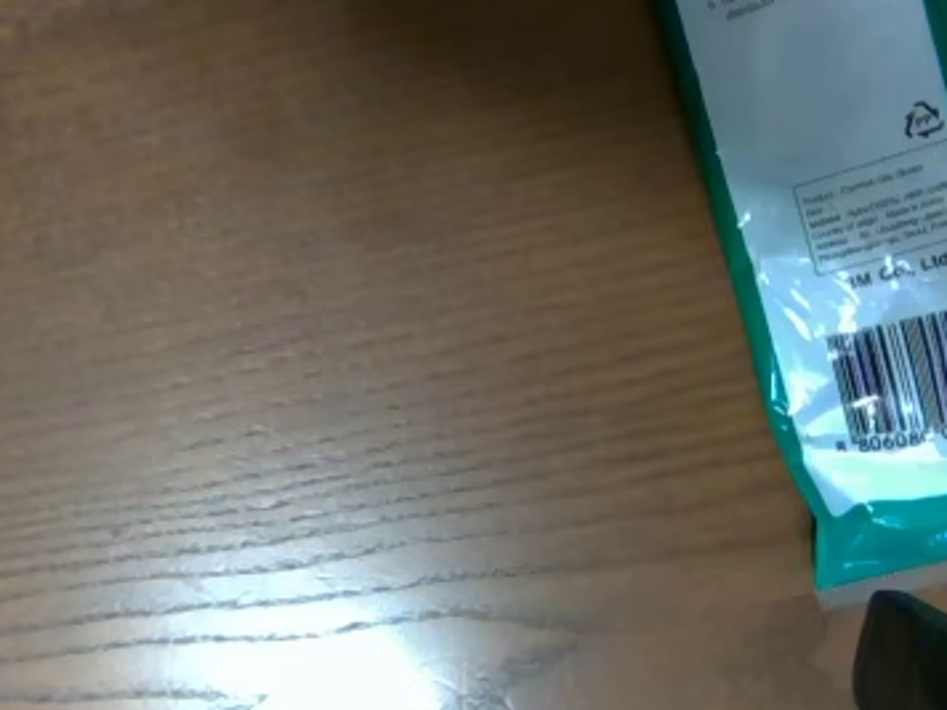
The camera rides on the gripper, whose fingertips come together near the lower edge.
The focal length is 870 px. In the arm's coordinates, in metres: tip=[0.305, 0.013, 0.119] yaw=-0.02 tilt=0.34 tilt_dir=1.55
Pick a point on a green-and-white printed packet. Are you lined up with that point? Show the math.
Green-and-white printed packet: at (940, 163)
Where the gripper would land: (401, 460)
Error right in the picture ≈ 0.121 m
Error up in the picture ≈ 0.072 m
Picture right, in the arm's axes = (cos(yaw), sin(yaw)) = (cos(-0.02), sin(-0.02)) = (1.000, -0.020)
Picture up, in the arm's axes = (-sin(yaw), cos(yaw)) = (0.020, 1.000)
Move = error right × picture right + error up × picture up = 0.121 × (1.000, -0.020) + 0.072 × (0.020, 1.000) = (0.122, 0.070) m
New position = tip + move = (0.305, 0.013) + (0.122, 0.070) = (0.427, 0.083) m
Length of the move = √(0.122² + 0.070²) = 0.141 m
Lined up (within 0.02 m)? 0.141 ≥ 0.02, so no
